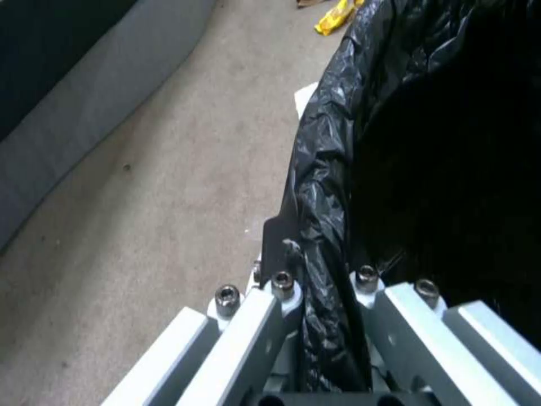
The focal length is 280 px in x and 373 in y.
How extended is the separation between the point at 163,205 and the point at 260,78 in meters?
0.396

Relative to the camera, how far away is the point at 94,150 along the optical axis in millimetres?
737

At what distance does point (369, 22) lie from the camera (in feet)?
0.457

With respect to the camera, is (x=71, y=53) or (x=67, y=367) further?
(x=71, y=53)

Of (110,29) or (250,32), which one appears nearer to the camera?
(110,29)

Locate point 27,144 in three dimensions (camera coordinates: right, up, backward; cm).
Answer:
(-51.9, 10.1, -59.1)

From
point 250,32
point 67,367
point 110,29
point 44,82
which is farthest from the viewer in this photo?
point 250,32

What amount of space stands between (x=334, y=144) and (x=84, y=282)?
596 millimetres

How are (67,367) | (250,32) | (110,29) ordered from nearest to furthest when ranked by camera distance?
(67,367) → (110,29) → (250,32)

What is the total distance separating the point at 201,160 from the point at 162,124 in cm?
18.3

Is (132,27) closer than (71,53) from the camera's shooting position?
No

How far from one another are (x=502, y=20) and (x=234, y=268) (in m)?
0.458

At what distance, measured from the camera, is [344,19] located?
0.884m

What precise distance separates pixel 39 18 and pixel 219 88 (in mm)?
413

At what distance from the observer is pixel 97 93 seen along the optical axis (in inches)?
26.93

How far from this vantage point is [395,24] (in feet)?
0.458

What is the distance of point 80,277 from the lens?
55.4 centimetres

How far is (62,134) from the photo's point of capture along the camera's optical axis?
2.131 ft

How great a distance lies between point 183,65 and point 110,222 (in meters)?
0.475

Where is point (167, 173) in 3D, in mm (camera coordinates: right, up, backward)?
(-245, 59, -662)

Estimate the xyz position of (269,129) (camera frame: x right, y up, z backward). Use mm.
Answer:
(1, 146, -699)

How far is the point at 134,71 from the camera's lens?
75.2cm

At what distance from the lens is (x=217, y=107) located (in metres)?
0.765
